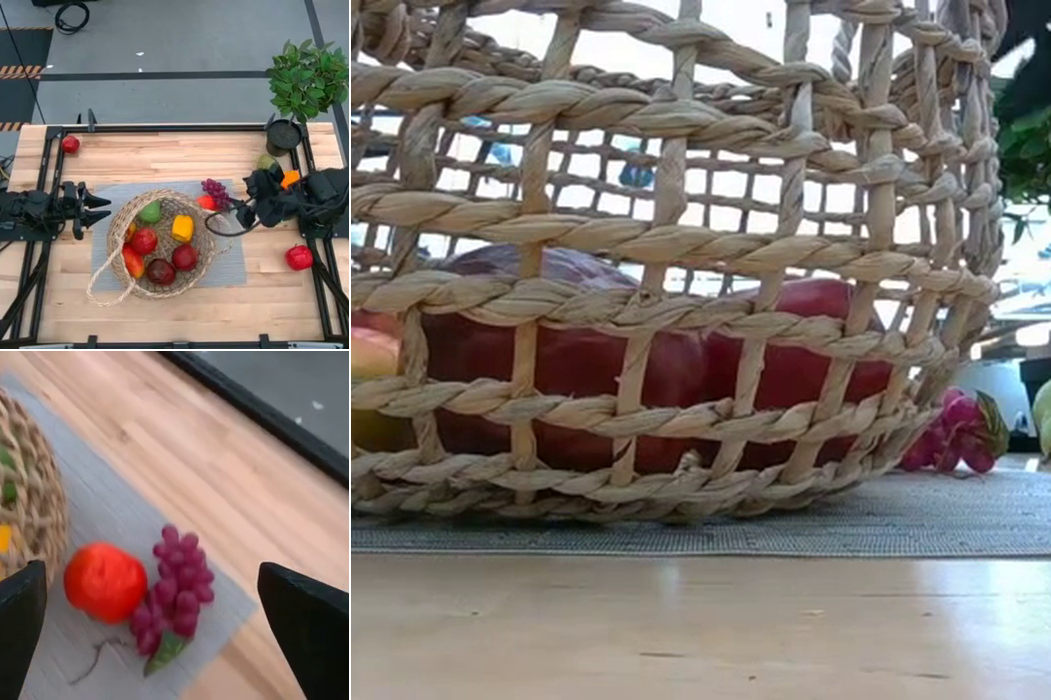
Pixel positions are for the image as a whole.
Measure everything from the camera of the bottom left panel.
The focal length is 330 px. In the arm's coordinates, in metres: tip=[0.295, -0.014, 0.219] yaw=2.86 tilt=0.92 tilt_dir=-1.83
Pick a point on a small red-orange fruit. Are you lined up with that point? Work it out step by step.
Small red-orange fruit: pixel (105, 580)
Spot straight below the gripper: (144, 666)
Gap right in the picture ≈ -0.032 m
Gap up in the picture ≈ 0.061 m
Picture right, in the arm's axes = (cos(yaw), sin(yaw)) = (cos(2.86), sin(2.86)) = (-0.961, 0.278)
Picture up, in the arm's axes = (-sin(yaw), cos(yaw)) = (-0.278, -0.961)
Move = gap right * picture right + gap up * picture up = -0.032 * (-0.961, 0.278) + 0.061 * (-0.278, -0.961) = (0.014, -0.068) m
New position = tip + move = (0.295, -0.014) + (0.014, -0.068) = (0.309, -0.082) m
Length of the move = sqrt(0.014^2 + (-0.068)^2) = 0.069 m
Lined up (within 0.02 m)? 0.069 >= 0.02, so no
